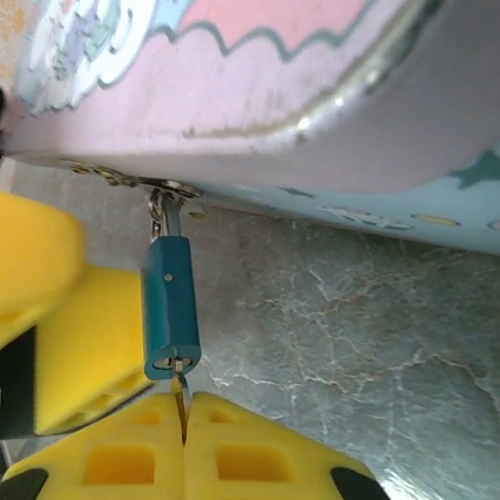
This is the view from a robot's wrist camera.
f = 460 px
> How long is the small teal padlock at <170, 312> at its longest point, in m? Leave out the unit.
0.041
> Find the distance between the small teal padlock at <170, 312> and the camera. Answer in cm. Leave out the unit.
9.2
